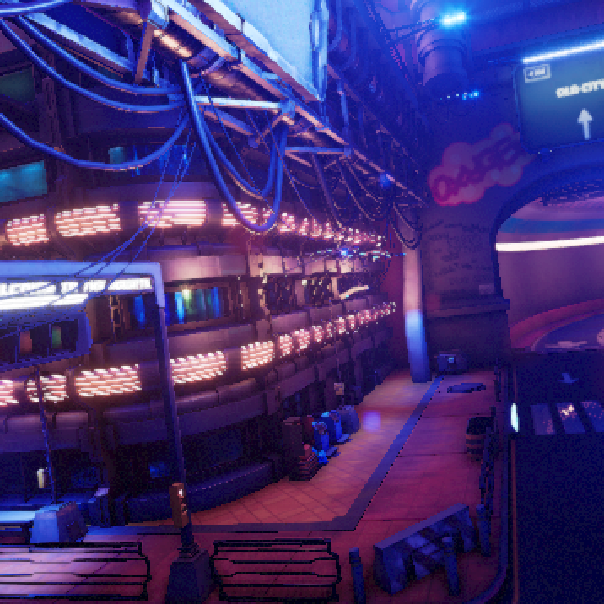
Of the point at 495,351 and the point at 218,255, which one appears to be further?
the point at 495,351

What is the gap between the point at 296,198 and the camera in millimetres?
25911

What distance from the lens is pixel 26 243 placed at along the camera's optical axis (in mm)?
17363

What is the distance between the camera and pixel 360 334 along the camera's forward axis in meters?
31.8

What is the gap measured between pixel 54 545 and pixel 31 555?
372 centimetres

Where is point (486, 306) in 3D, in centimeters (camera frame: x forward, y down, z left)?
(3280, 25, -1179)

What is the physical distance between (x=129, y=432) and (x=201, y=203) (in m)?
7.23

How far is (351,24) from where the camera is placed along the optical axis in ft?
56.1

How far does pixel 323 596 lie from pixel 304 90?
1061 cm

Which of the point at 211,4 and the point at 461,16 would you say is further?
the point at 461,16

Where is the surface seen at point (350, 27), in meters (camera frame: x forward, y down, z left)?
(18.52, -9.62, -1.77)

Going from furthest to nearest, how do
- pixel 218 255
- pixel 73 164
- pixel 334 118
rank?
pixel 218 255, pixel 334 118, pixel 73 164

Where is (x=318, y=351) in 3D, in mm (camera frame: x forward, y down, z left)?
(25258, 2270, -912)

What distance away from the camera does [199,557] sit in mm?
12356

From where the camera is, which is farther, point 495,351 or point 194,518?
point 495,351

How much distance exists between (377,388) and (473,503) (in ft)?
57.9

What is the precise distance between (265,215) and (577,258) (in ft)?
163

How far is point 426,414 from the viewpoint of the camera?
79.3 ft

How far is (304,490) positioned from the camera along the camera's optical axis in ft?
57.2

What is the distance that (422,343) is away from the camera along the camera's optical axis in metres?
31.4

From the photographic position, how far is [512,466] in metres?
16.7

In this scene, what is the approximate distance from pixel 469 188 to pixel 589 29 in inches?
506

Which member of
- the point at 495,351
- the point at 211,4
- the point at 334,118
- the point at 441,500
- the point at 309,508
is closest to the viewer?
the point at 211,4
